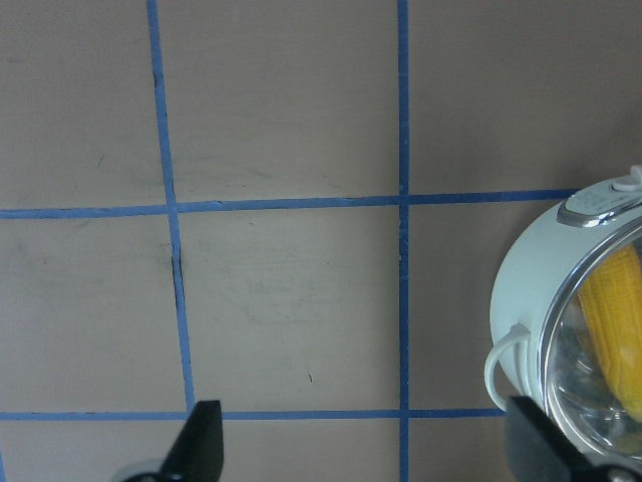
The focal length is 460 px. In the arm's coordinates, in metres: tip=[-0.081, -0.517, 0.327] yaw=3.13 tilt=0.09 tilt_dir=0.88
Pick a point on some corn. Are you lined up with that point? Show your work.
Corn: pixel (609, 293)
Where the gripper would land: (353, 243)
Error right in the image ≈ 0.215 m
Error up in the image ≈ -0.029 m
Image right, in the arm's axes = (cos(yaw), sin(yaw)) = (cos(3.13), sin(3.13)) = (-1.000, 0.012)
Image up, in the arm's axes = (-sin(yaw), cos(yaw)) = (-0.012, -1.000)
Move = error right × image right + error up × image up = 0.215 × (-1.000, 0.012) + (-0.029) × (-0.012, -1.000) = (-0.215, 0.032) m
Goal = tip + move = (-0.081, -0.517) + (-0.215, 0.032) = (-0.296, -0.485) m
Distance to move = √((-0.215)² + 0.032²) = 0.217 m
Lined up (within 0.02 m)? 0.217 ≥ 0.02, so no
